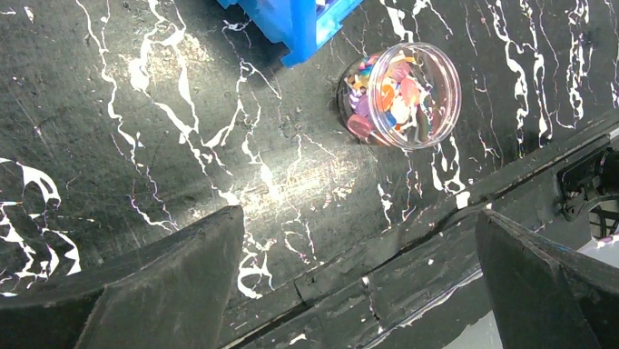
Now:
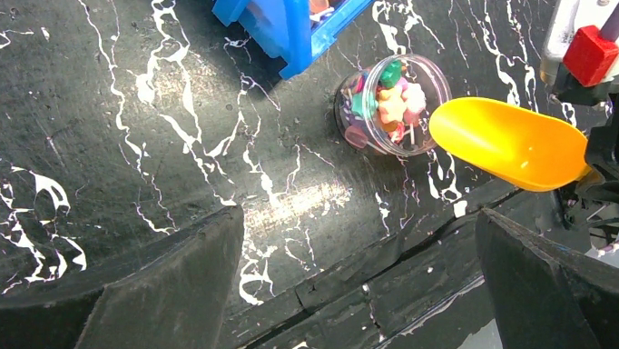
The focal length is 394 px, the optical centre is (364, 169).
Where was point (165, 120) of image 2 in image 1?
[160, 108]
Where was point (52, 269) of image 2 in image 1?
[43, 264]
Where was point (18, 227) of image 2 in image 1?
[6, 221]
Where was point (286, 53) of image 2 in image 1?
[288, 39]
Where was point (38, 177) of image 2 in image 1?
[26, 169]
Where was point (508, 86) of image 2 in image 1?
[516, 74]
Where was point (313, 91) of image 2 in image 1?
[316, 78]
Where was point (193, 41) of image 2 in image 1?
[189, 23]
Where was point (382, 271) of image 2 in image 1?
[383, 263]
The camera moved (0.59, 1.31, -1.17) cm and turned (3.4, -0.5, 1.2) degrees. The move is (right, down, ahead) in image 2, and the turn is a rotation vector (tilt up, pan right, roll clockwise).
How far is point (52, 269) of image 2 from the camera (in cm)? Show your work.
In image 1: (43, 264)
Lens distortion: small
Corrected for the turn = (43, 264) rotated by (-3.4, 0.5, -1.2) degrees = (46, 295)
Shift in y = 295 - 269 = 26 px
Pixels from centre = 295 - 169 = 126 px
Depth = (focal length × move down - pixels from centre × move ahead) / shift = (394 × 1.31 - 126 × (-1.17)) / 26 = (516.14 - (-147.42)) / 26 = 663.56 / 26 = 25.5 cm
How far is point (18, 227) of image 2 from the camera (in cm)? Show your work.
In image 1: (6, 221)
Lens distortion: small
Corrected for the turn = (6, 221) rotated by (-3.4, 0.5, -1.2) degrees = (10, 252)
Shift in y = 252 - 227 = 25 px
Pixels from centre = 252 - 169 = 83 px
Depth = (focal length × move down - pixels from centre × move ahead) / shift = (394 × 1.31 - 83 × (-1.17)) / 25 = (516.14 - (-97.11)) / 25 = 613.25 / 25 = 24.5 cm
